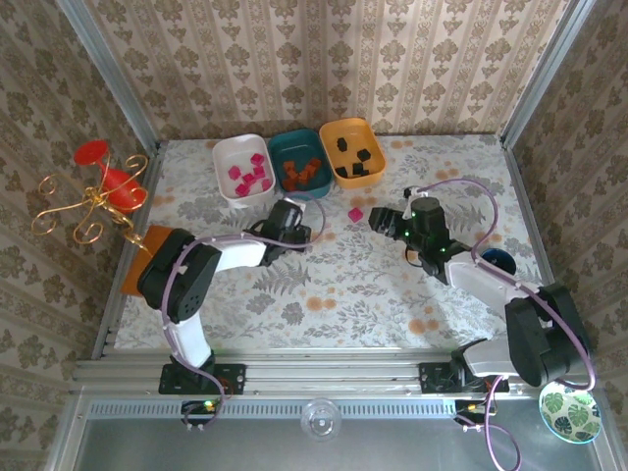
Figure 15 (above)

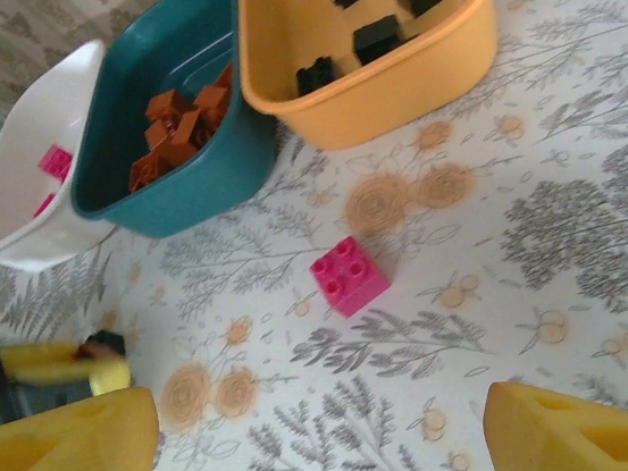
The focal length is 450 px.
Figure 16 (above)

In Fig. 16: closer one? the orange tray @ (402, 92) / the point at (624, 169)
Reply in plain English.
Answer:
Of the orange tray @ (402, 92) and the point at (624, 169), nearest the camera position is the point at (624, 169).
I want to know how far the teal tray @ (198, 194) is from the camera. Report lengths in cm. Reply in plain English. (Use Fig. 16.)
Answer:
The photo places the teal tray @ (198, 194) at a depth of 30.7 centimeters.
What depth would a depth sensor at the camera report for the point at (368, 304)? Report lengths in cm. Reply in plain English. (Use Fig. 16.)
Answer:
The photo places the point at (368, 304) at a depth of 24.8 centimeters.
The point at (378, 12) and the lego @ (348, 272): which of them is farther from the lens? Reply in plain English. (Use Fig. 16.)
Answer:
Between the point at (378, 12) and the lego @ (348, 272), the more distant from the lens is the point at (378, 12).
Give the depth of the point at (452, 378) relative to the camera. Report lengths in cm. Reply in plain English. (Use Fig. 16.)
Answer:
Seen from the camera, the point at (452, 378) lies at a depth of 20.9 centimeters.
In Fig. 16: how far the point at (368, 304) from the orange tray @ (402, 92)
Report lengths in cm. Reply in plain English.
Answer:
The point at (368, 304) and the orange tray @ (402, 92) are 12.3 centimeters apart.
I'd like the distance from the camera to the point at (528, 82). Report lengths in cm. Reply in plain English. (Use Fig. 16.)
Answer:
Seen from the camera, the point at (528, 82) lies at a depth of 25.9 centimeters.
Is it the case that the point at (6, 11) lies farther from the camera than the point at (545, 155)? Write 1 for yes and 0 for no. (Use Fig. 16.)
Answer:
1
